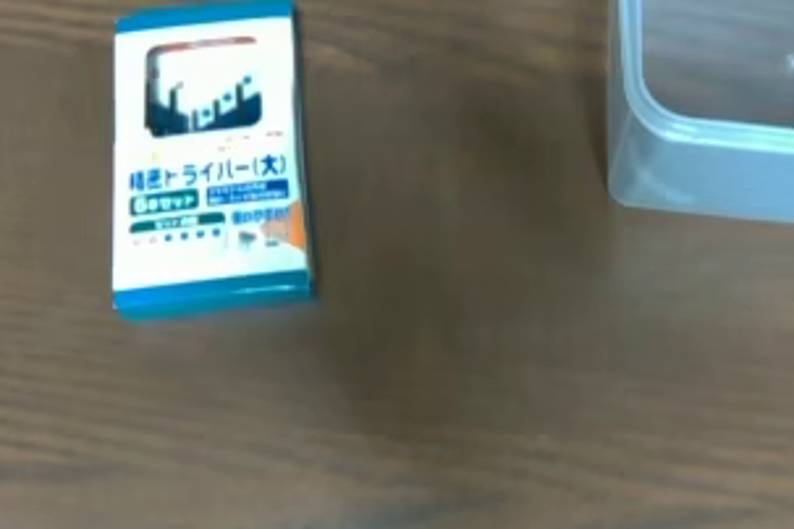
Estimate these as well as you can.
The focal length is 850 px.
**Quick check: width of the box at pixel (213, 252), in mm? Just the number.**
77

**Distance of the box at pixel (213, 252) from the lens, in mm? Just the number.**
334

